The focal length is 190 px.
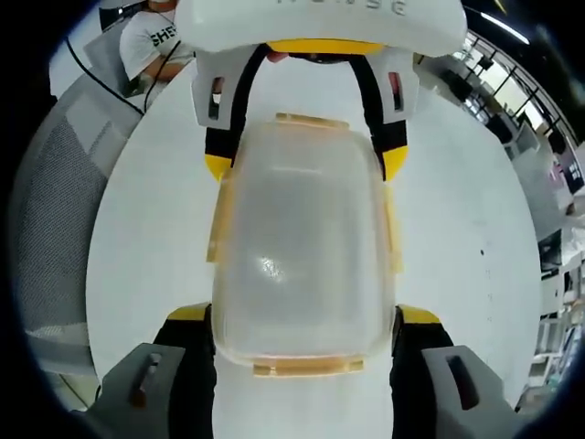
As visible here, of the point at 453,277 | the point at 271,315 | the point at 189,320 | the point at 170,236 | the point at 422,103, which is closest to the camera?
the point at 189,320

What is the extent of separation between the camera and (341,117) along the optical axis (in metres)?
0.262

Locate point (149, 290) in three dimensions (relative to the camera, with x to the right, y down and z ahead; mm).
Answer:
(-156, 71, 147)

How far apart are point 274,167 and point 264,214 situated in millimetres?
45

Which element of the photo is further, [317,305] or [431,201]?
[431,201]

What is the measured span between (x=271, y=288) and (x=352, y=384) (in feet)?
0.464

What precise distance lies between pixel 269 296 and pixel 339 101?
0.315 m

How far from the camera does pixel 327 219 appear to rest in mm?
159

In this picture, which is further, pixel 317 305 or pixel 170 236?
pixel 170 236

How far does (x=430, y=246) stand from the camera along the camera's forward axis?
0.207 m

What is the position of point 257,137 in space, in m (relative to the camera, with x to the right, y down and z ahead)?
(-0.040, -0.080, 0.168)

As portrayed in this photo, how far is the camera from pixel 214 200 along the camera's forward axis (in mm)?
189

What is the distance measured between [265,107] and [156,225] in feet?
0.719

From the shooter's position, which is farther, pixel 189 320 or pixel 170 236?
pixel 170 236

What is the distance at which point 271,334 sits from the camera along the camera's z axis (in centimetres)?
11.9

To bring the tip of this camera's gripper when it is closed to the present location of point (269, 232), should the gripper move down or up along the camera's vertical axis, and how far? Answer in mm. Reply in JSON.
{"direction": "up", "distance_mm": 47}

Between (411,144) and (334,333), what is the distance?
30.9 centimetres

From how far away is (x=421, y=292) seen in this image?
0.606 feet

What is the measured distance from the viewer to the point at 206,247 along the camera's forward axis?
0.565ft

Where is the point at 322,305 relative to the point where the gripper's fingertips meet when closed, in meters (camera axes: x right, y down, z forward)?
(0.005, 0.006, 0.006)

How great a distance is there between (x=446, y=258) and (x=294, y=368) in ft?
0.763

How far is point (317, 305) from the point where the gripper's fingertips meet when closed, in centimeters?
0.8

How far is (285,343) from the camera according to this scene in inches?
4.62

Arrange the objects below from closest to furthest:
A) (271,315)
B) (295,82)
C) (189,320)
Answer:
1. (189,320)
2. (271,315)
3. (295,82)

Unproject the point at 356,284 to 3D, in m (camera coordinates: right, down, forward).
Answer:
(0.045, 0.049, 0.141)

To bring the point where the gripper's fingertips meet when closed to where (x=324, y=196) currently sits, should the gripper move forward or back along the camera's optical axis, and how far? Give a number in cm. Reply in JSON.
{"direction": "forward", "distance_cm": 3.9}

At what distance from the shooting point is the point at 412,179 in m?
0.240
